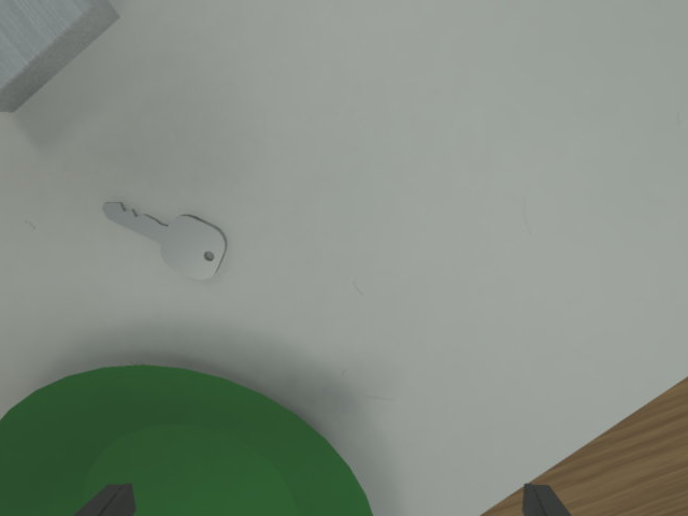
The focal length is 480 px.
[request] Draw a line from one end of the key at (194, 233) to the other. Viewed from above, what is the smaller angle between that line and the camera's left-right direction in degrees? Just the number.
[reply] 25
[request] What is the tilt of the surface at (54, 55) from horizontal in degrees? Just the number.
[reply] 90
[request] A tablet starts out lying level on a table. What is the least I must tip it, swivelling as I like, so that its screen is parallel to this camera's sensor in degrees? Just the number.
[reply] 18
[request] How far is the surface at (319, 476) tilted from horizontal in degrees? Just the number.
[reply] 26
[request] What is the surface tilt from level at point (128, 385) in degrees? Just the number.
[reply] 26
